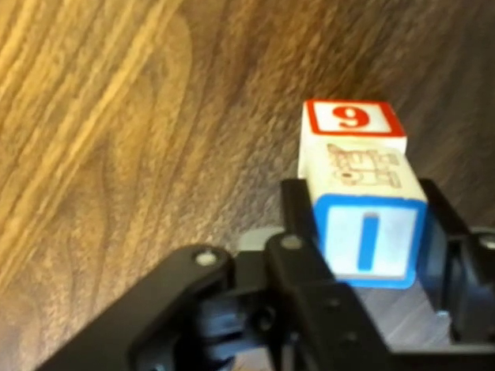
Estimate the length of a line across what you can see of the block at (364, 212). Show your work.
Actual size ≈ 2.9 cm
Edge pixels: (314, 212), (426, 212)
Size in pixels = 426 - 314 = 112 px
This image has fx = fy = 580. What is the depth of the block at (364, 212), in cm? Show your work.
Depth = focal length × actual size / size in pixels = 580 × 2.9 / 112 = 15.0 cm
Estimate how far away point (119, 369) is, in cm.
8.9
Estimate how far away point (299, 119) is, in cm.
20.6
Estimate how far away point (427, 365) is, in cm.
9.2
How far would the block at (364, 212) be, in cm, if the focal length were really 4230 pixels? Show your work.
Depth = focal length × actual size / size in pixels = 4230 × 2.9 / 112 = 109.5 cm
